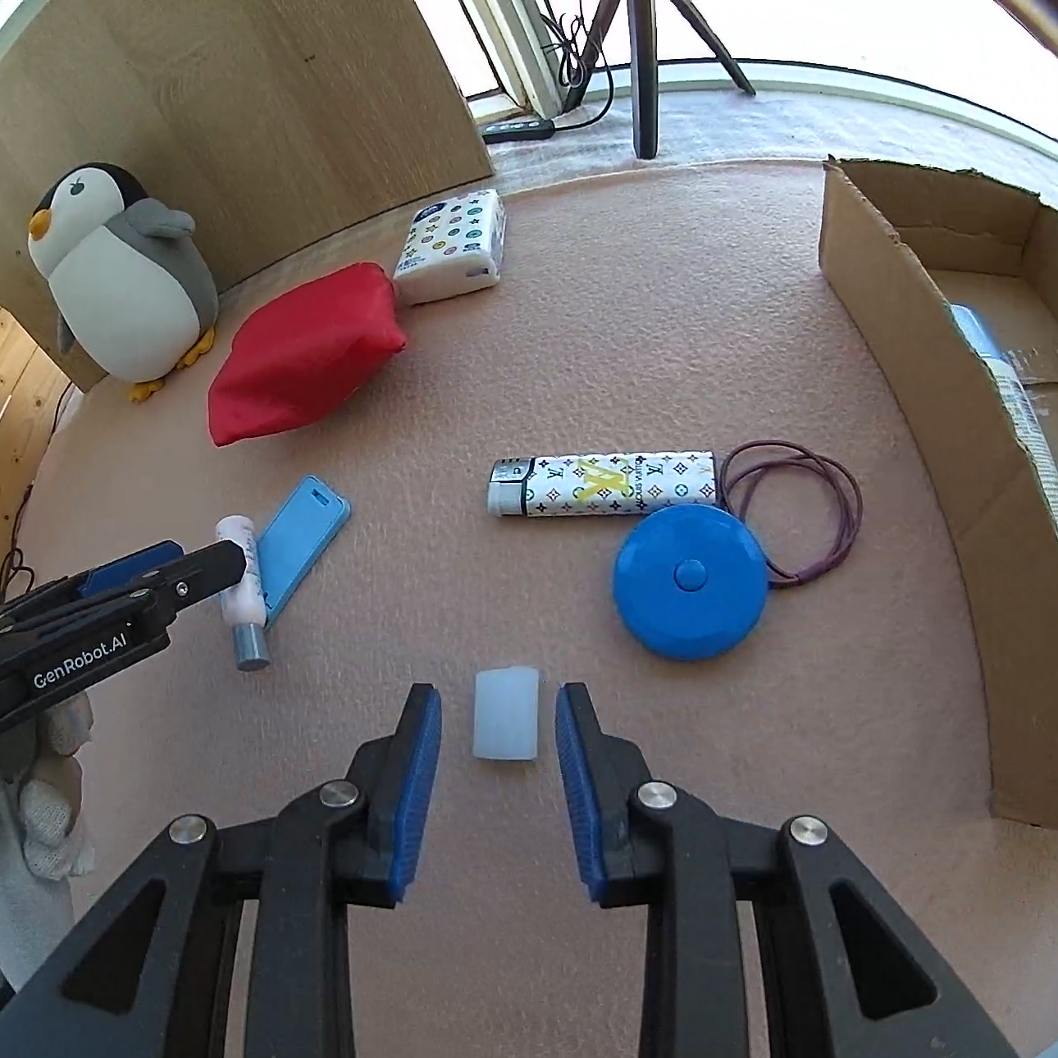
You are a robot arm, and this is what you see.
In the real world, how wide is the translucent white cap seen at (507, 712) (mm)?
23 mm
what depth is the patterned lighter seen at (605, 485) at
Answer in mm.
169 mm
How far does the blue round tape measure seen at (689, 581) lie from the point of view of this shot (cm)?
14.6 cm
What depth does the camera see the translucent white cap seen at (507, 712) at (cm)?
16.2 cm
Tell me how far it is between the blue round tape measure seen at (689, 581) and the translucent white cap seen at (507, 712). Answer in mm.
71 mm
